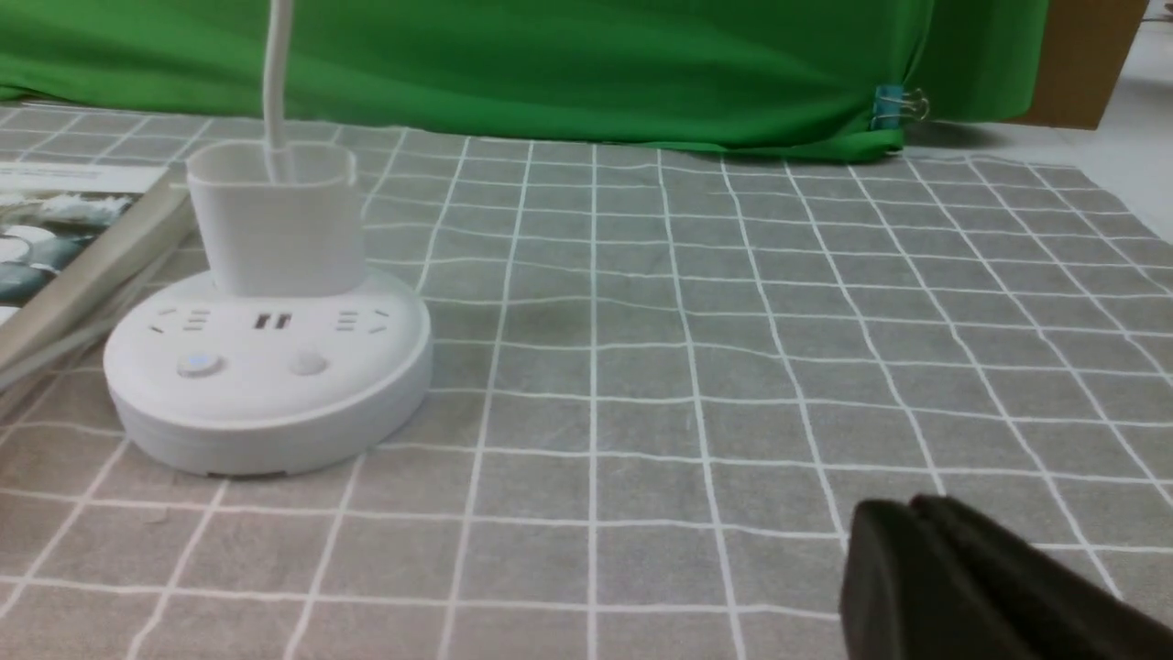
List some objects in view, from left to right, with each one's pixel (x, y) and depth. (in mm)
1. white power strip: [204, 379]; 329 mm
2. white power adapter: [291, 354]; 346 mm
3. green cloth: [794, 78]; 626 mm
4. blue binder clip: [893, 105]; 633 mm
5. brown cardboard box: [1087, 44]; 696 mm

